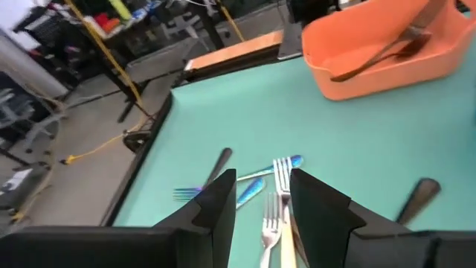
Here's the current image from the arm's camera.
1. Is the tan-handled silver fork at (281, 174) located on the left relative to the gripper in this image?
nope
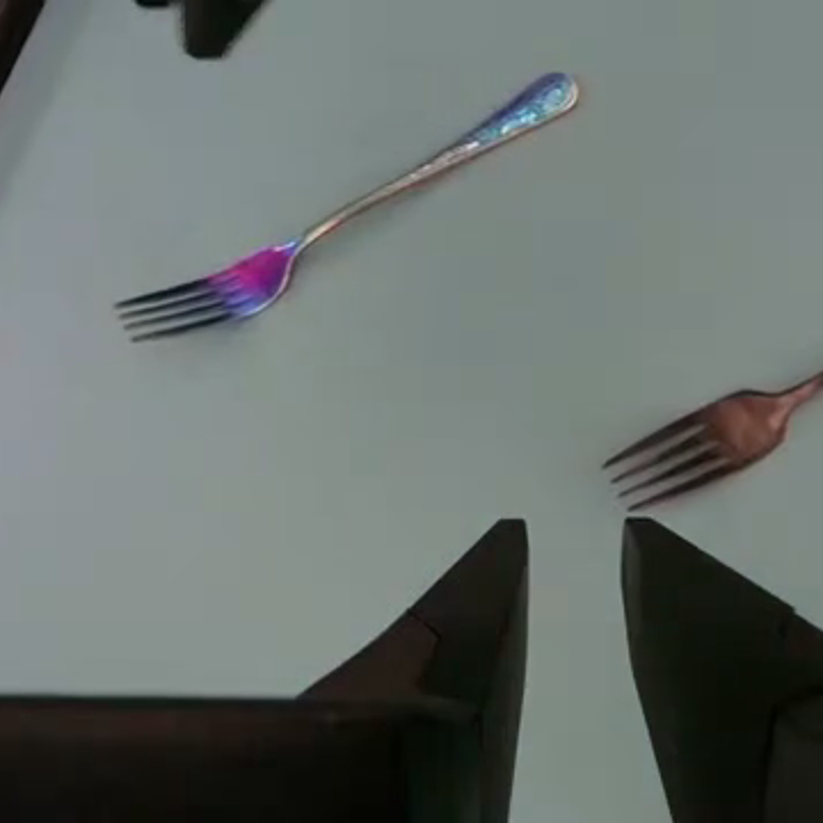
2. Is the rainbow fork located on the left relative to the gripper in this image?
yep
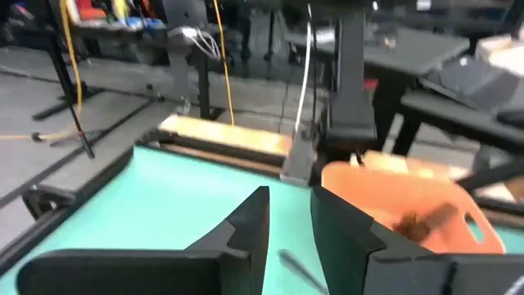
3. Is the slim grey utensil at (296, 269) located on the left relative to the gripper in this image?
nope
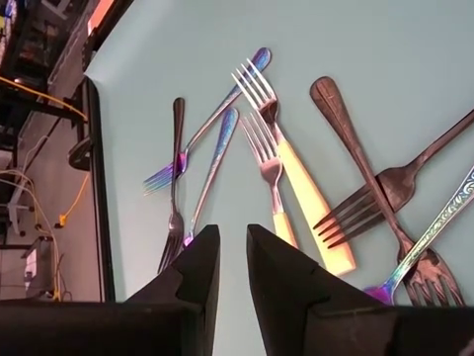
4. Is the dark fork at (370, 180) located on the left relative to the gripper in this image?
nope
